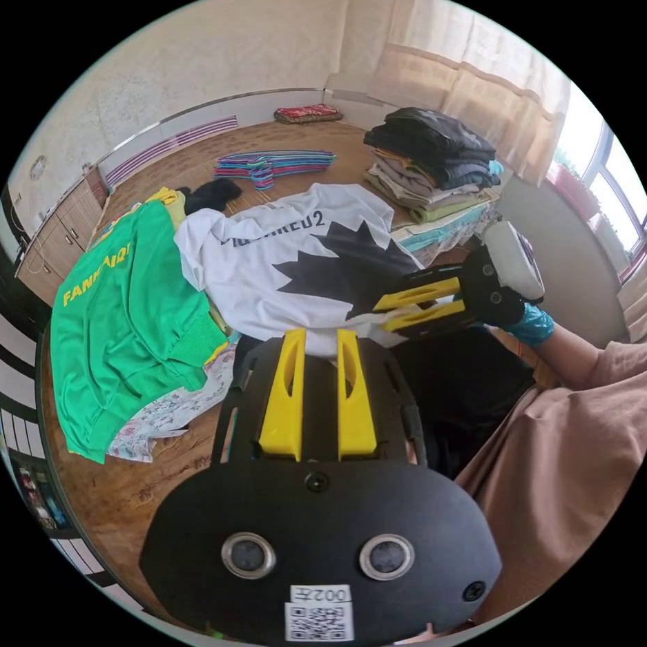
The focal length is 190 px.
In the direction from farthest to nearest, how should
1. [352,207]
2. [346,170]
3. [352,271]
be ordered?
1. [346,170]
2. [352,207]
3. [352,271]

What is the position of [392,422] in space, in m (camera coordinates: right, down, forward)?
(0.026, 0.038, 0.066)

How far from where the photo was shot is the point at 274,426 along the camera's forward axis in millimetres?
66

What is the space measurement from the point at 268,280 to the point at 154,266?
11.63 inches

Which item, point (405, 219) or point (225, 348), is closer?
point (225, 348)

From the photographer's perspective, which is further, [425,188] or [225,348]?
[425,188]

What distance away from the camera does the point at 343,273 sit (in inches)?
16.62

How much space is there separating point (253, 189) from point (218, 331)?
2.111 ft

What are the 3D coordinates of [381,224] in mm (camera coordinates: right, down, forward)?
(171, -293, 522)

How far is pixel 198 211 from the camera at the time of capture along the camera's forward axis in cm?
37.3

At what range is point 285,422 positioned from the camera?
6.7cm

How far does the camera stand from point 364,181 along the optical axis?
0.735 m

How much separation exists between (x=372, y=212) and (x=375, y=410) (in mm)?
594

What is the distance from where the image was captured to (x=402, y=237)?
55.7 cm

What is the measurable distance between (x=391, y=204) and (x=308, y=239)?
41.7 cm

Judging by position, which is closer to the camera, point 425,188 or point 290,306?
point 290,306

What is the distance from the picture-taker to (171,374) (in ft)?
1.080

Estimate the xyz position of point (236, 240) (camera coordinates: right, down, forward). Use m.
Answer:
(-0.234, -0.224, 0.469)

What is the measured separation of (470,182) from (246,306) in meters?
0.842

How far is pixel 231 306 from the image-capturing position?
0.337 meters

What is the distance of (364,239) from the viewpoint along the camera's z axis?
0.504 metres

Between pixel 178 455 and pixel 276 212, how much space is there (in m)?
1.265

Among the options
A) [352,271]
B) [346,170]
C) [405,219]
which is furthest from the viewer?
[346,170]
